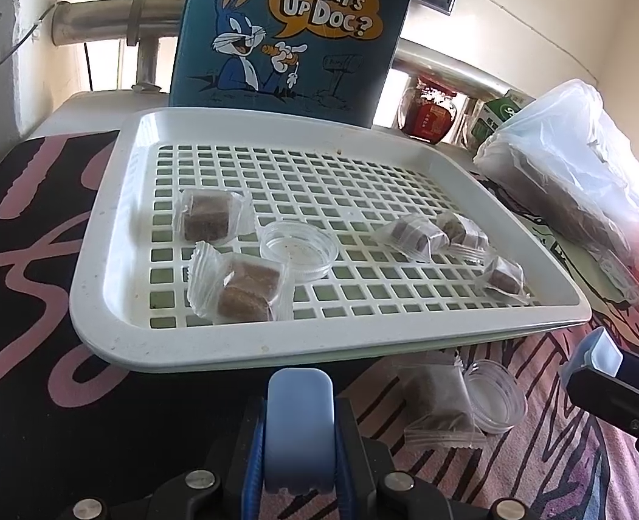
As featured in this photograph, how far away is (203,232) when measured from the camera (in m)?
0.183

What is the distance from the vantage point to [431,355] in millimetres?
164

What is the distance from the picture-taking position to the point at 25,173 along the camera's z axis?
224 millimetres

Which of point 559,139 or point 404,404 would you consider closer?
point 404,404

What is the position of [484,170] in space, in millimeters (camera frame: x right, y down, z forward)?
(233, -131, 483)

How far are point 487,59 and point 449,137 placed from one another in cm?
151.2

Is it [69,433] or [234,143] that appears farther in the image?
[234,143]

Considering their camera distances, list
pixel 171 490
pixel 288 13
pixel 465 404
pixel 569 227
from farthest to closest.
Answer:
pixel 569 227 → pixel 288 13 → pixel 465 404 → pixel 171 490

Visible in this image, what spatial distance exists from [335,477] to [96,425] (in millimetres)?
90

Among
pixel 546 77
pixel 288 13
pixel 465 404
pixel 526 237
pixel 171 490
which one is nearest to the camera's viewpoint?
pixel 171 490

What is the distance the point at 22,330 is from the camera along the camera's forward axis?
12.8 cm

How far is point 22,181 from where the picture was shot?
21.5cm

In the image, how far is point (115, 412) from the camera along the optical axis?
0.388 feet

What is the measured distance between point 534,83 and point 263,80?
213.0cm

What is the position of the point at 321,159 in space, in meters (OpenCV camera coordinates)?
(0.003, -0.090, 0.329)

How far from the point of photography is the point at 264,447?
95 mm

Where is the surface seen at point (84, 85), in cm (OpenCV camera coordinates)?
(-38.9, -31.5, 49.7)

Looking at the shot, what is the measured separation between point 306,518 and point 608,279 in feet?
1.537

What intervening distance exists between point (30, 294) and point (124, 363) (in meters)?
0.095

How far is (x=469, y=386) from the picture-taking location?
0.176 meters

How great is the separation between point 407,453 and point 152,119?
29.3 centimetres

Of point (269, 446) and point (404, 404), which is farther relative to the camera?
point (404, 404)

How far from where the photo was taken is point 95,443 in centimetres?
10.6
